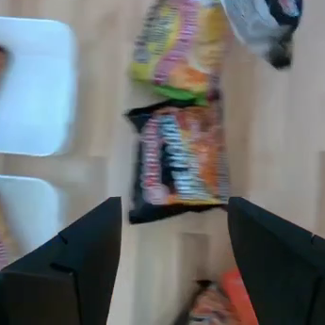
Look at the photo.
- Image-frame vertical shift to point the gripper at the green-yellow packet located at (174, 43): up
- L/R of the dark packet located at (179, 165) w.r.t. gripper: right
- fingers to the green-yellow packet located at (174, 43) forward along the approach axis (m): 0.291
